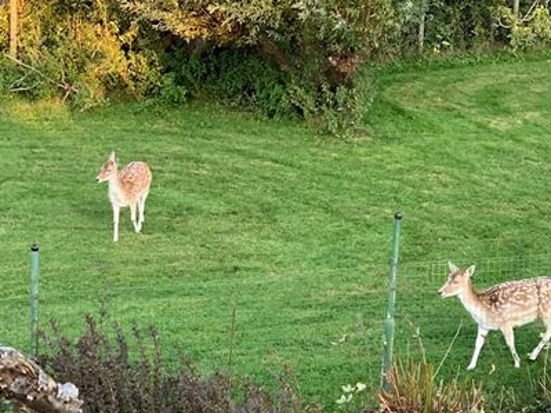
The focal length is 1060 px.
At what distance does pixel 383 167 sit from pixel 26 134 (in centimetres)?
586

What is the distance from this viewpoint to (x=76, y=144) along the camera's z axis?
16.6 metres

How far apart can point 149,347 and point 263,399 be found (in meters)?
2.20

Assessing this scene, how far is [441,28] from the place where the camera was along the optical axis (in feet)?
72.4

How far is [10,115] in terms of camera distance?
18298 millimetres

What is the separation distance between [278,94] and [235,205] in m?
4.77

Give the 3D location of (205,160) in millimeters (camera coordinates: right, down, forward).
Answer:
(-1049, -679, 15837)

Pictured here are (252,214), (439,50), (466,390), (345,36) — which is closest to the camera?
(466,390)

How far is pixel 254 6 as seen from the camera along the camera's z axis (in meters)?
16.0

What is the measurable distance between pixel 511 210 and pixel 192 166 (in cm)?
476

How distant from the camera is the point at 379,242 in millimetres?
12351

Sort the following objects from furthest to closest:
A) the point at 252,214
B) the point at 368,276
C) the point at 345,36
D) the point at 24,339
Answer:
the point at 345,36 → the point at 252,214 → the point at 368,276 → the point at 24,339

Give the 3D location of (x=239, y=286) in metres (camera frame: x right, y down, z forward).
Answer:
(-0.36, 0.81, 10.80)

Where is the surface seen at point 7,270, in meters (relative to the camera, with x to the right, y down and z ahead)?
(-2.88, 0.68, 11.42)

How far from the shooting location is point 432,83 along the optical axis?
2013 centimetres

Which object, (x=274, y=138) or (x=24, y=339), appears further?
(x=274, y=138)

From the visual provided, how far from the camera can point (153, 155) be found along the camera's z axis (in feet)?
52.7

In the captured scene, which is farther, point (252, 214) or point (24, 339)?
point (252, 214)

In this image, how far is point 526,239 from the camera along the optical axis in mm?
12264

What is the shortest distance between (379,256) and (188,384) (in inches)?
200

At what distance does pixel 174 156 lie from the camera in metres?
16.0

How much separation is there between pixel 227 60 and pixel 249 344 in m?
10.5

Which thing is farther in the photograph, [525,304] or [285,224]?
[285,224]
